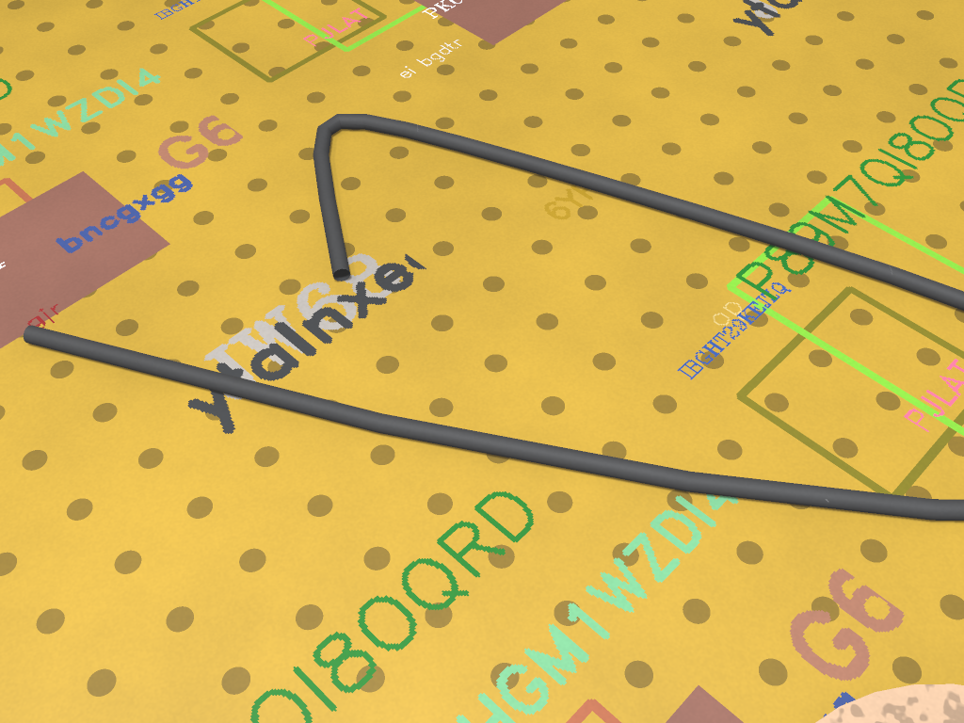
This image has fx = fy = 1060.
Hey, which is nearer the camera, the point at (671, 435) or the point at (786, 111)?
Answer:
The point at (671, 435)
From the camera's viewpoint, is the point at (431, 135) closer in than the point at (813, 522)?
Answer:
No
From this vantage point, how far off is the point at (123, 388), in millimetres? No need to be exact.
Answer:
246 mm
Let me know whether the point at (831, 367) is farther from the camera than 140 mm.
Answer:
Yes
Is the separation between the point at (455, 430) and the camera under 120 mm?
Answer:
No
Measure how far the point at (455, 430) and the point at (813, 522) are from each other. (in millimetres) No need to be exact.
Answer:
79 mm
